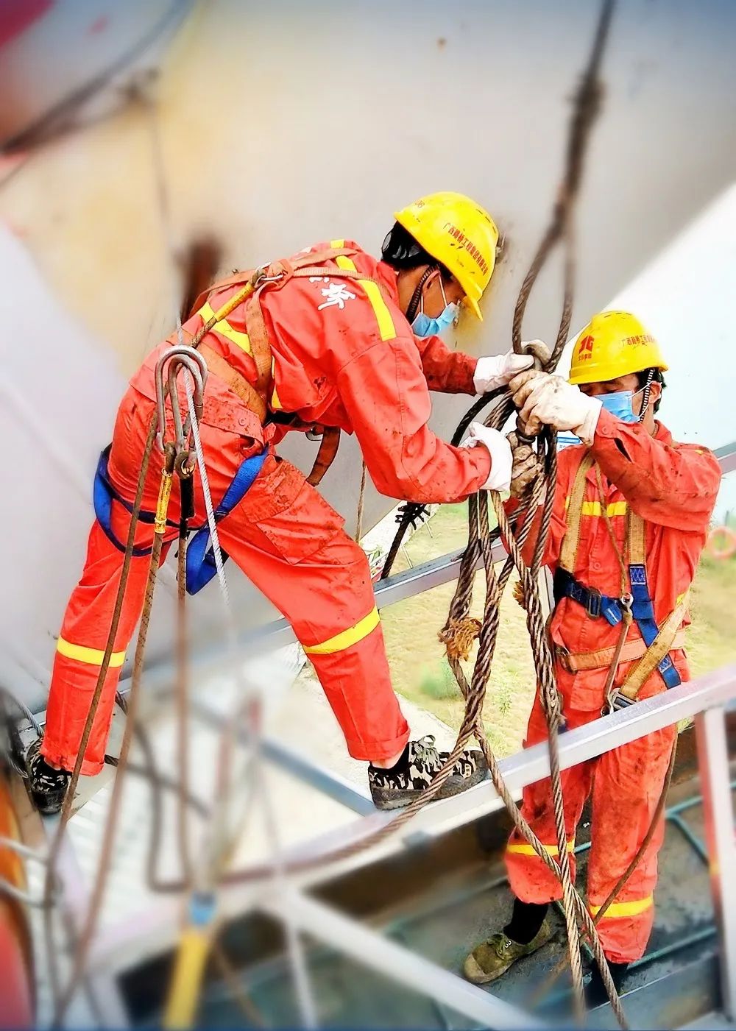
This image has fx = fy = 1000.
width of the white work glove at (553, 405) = 0.13 m
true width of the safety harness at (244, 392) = 0.37 m
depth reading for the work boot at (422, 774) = 2.21 m
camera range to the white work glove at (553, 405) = 1.98 m
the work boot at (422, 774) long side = 0.26 m
